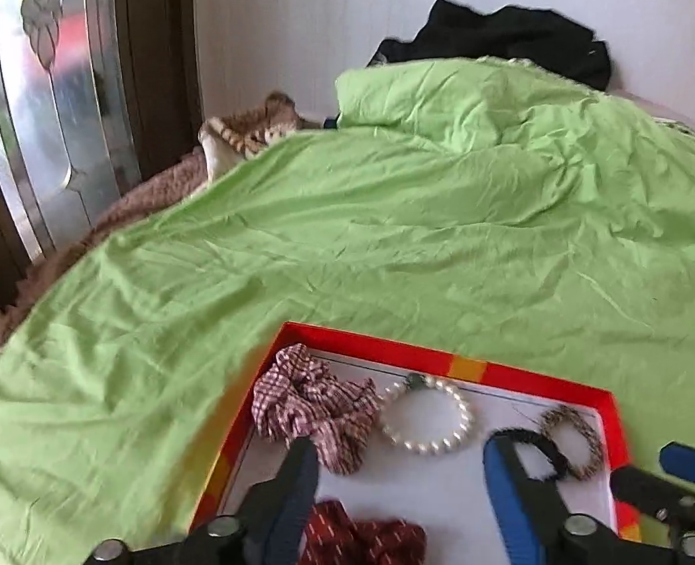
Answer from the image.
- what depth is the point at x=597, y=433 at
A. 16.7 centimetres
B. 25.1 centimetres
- B
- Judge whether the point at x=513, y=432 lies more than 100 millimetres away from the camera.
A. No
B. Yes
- B
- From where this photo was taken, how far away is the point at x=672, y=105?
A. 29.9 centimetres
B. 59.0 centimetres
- B
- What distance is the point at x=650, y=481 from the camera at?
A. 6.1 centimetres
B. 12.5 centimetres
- B
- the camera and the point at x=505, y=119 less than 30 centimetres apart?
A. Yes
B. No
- B
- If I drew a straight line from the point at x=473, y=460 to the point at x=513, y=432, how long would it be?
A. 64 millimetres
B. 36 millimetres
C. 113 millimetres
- B
